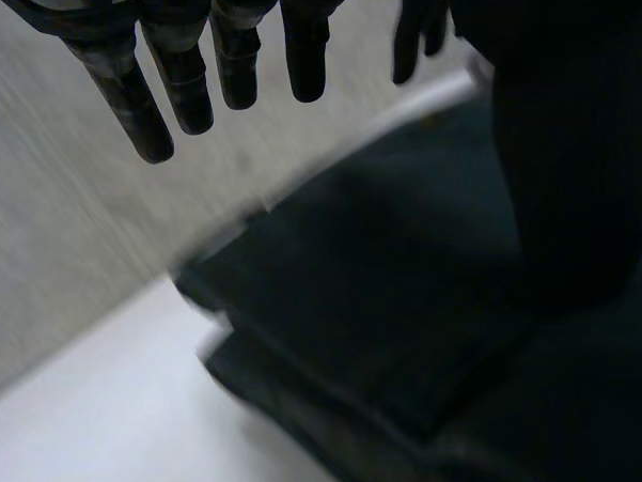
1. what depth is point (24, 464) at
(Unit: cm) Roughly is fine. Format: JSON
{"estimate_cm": 30}
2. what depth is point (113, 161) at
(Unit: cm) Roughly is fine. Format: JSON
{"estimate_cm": 54}
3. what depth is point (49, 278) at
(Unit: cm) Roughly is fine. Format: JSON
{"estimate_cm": 50}
